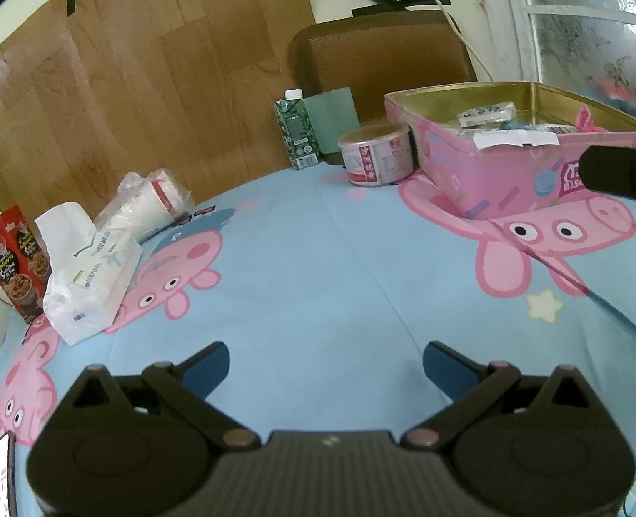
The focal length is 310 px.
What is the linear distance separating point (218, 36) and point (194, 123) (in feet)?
0.514

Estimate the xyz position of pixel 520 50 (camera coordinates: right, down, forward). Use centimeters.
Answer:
(44.1, -47.0, 45.5)

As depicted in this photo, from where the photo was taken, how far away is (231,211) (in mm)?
389

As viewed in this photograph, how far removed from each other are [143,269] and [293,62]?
40.0 centimetres

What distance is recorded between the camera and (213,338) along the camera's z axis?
0.205 metres

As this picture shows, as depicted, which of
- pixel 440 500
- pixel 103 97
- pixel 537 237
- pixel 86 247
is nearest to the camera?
pixel 440 500

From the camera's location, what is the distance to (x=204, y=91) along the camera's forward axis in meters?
0.435

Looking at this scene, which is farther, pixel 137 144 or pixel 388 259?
pixel 137 144

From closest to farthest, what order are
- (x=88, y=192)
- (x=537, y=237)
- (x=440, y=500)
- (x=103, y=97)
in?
(x=440, y=500) < (x=537, y=237) < (x=103, y=97) < (x=88, y=192)

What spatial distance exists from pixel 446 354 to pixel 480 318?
0.070m

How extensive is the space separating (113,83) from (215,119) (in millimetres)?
206

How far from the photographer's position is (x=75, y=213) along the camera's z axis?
0.968 ft

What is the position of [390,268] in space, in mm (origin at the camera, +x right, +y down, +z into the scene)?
(50, 7, 212)

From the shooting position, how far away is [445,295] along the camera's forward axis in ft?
0.588

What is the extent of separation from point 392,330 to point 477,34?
0.685m

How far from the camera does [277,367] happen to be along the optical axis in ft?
0.565

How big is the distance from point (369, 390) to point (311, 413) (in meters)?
0.032

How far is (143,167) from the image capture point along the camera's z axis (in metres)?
0.470

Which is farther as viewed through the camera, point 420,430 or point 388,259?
point 388,259

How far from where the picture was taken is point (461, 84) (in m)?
0.413

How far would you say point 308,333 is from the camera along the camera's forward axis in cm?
18.7

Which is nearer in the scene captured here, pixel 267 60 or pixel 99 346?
pixel 99 346

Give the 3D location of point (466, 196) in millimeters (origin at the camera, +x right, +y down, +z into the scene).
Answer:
(118, -51, 223)
